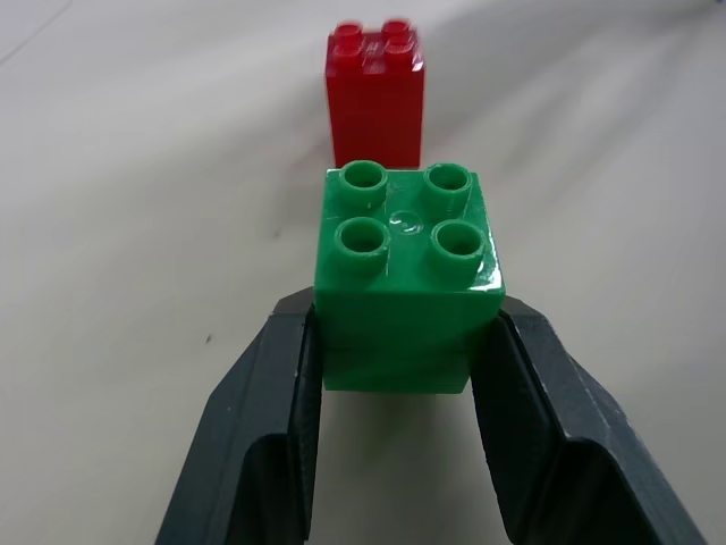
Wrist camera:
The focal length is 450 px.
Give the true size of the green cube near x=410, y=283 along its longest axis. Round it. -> Roughly 5 cm
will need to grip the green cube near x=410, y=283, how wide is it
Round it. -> Roughly 3 cm
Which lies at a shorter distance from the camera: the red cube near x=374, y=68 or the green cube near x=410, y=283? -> The green cube
